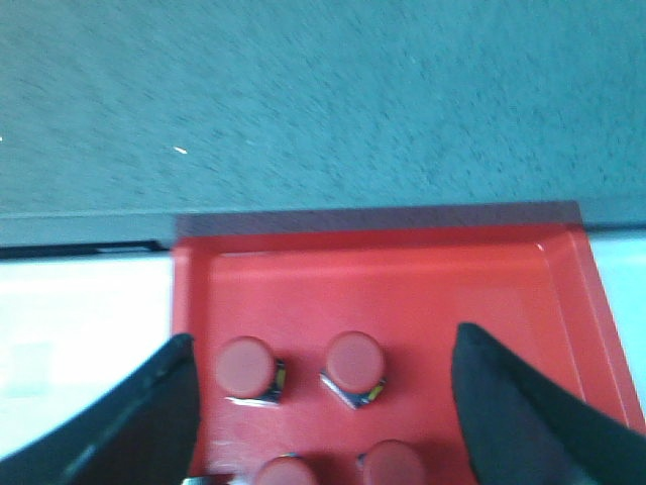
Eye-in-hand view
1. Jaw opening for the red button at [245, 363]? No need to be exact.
4 cm
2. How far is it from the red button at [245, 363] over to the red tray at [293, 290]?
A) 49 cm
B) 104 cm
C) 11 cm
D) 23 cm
C
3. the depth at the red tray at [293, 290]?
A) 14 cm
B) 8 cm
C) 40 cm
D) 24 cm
C
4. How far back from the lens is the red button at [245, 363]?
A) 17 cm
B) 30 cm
B
